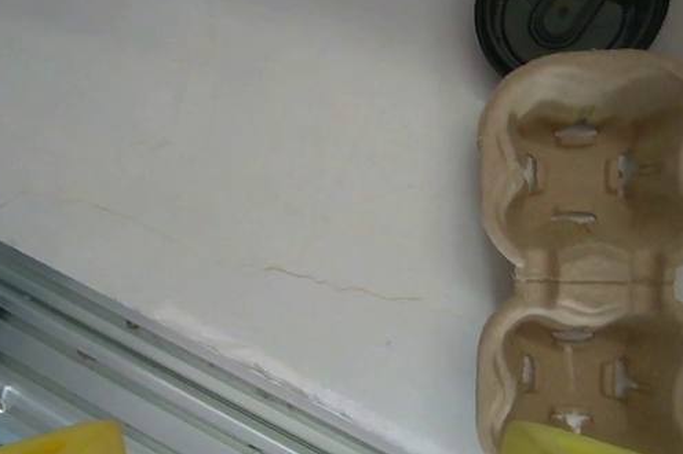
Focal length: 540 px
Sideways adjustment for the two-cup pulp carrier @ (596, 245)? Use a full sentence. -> To line the gripper up with the two-cup pulp carrier @ (596, 245), it needs to move 13.6 centimeters right.
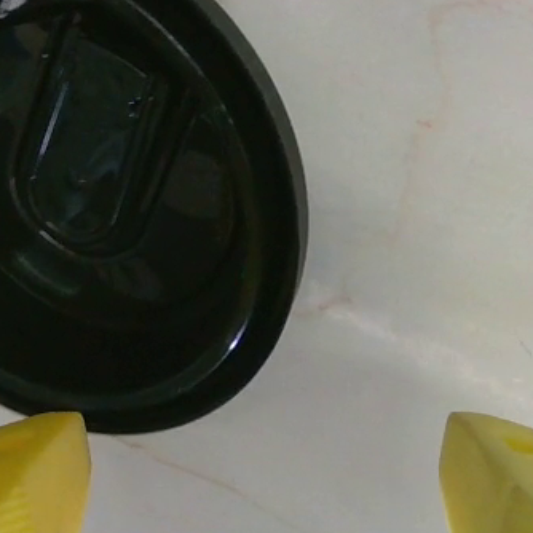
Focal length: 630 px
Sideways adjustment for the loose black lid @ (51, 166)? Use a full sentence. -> To line the gripper up with the loose black lid @ (51, 166), it needs to move 4.0 centimeters left.
